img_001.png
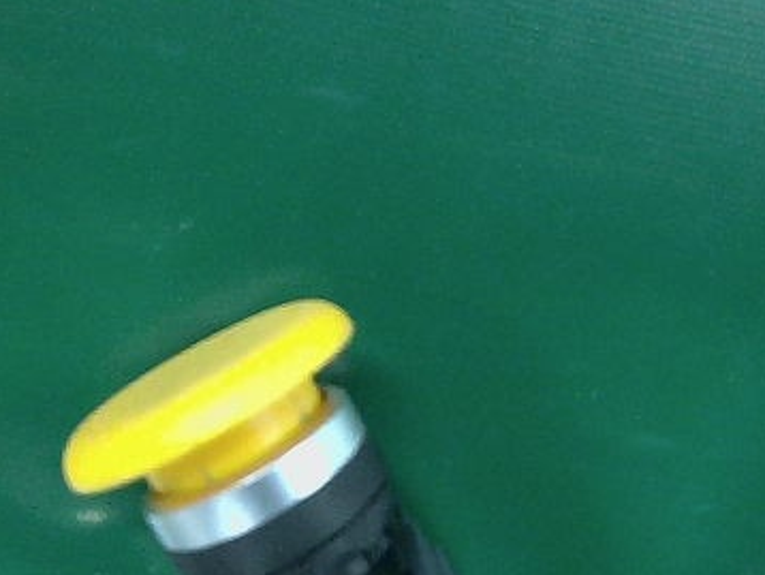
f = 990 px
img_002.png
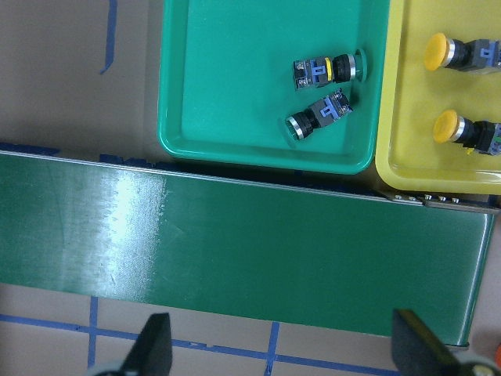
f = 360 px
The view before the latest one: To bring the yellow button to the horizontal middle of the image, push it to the right.
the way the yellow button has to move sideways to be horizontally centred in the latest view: left.
